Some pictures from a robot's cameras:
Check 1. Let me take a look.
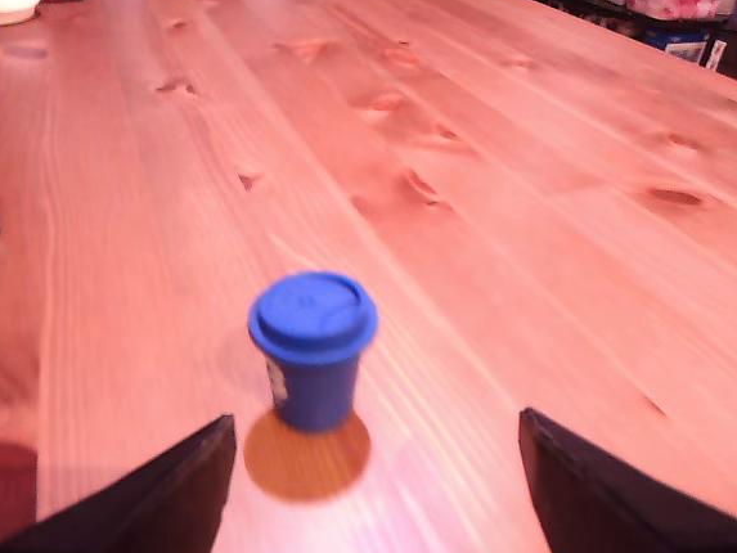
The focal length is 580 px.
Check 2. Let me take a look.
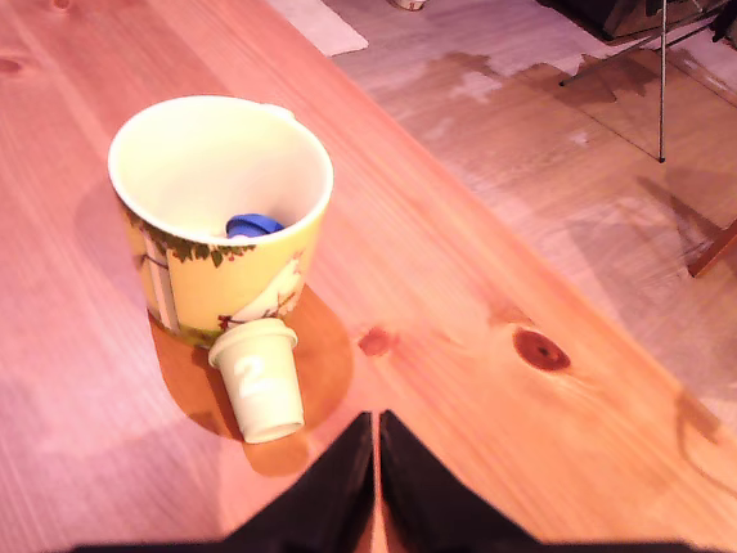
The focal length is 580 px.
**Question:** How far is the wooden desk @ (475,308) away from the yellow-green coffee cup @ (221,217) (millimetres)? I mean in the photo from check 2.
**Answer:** 135mm

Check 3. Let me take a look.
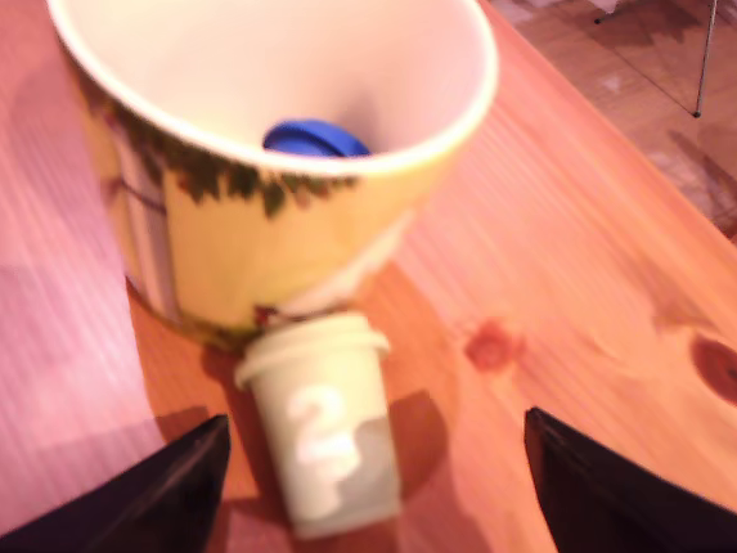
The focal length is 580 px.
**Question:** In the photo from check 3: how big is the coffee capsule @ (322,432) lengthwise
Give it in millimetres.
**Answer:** 44mm

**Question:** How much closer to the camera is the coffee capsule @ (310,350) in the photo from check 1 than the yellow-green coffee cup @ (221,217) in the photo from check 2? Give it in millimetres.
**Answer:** 128mm

